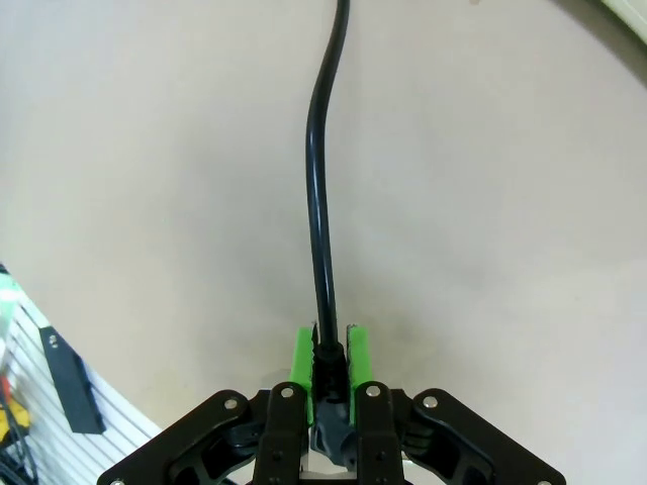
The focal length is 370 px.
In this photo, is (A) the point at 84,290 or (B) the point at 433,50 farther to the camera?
(A) the point at 84,290

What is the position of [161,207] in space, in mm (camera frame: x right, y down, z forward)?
(-97, -26, 204)

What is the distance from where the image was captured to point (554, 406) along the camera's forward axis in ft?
0.626

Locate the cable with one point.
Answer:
(321, 223)

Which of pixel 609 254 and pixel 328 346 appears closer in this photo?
pixel 328 346

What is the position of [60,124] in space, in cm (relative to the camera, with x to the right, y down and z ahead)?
(-19.4, -9.3, 20.9)

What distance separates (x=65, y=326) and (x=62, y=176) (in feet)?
0.355

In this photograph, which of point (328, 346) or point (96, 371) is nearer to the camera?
point (328, 346)

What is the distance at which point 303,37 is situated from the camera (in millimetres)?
191

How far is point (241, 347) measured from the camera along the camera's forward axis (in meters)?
0.204

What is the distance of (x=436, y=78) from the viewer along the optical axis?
0.186 m

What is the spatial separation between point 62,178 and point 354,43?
21.5 centimetres

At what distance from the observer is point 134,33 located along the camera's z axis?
0.200 m

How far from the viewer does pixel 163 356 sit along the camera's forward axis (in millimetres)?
209

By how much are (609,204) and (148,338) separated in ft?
0.998

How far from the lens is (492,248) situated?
18.9 centimetres

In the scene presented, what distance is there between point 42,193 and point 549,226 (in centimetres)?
34.1

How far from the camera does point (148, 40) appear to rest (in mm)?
200
